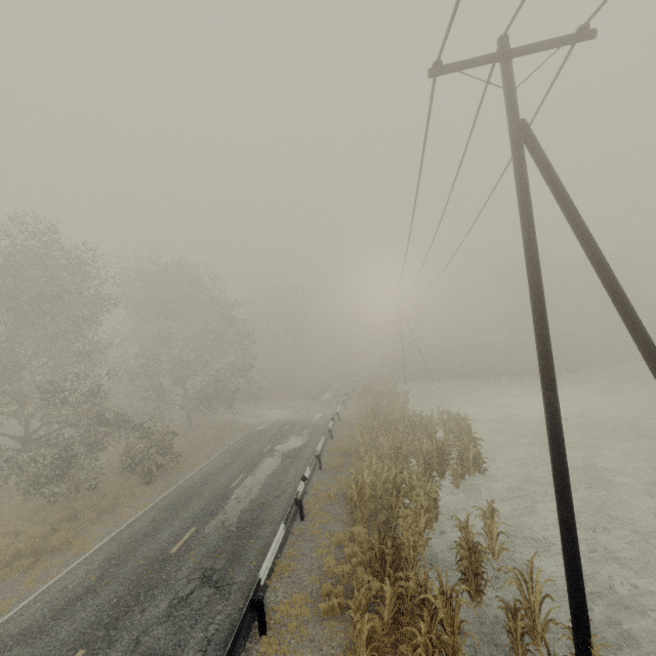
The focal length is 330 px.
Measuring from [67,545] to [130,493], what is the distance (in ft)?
14.7

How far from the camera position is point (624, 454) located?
16203 millimetres

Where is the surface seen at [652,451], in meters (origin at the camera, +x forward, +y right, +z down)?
(16.14, 15.96, 6.08)

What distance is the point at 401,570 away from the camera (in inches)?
359

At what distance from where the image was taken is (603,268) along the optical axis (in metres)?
5.97

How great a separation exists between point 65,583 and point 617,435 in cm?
2639

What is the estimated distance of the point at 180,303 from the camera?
1133 inches

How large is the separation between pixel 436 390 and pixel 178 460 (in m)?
29.2

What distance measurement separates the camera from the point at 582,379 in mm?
34562

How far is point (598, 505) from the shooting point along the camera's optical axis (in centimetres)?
1220

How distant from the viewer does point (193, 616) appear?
8.47 metres

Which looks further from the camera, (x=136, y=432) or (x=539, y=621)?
(x=136, y=432)

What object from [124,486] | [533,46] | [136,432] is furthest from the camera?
[136,432]

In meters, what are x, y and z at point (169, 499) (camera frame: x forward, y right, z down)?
(15.96, -7.71, 8.35)

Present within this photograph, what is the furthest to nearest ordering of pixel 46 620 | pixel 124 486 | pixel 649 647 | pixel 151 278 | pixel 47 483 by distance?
pixel 151 278, pixel 124 486, pixel 47 483, pixel 46 620, pixel 649 647

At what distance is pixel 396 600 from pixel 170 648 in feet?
17.6

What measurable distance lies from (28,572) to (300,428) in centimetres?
1682

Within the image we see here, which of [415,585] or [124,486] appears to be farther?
[124,486]

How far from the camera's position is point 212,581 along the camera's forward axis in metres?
9.70

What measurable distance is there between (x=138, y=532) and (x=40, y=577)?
9.86ft

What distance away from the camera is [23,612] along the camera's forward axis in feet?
31.1
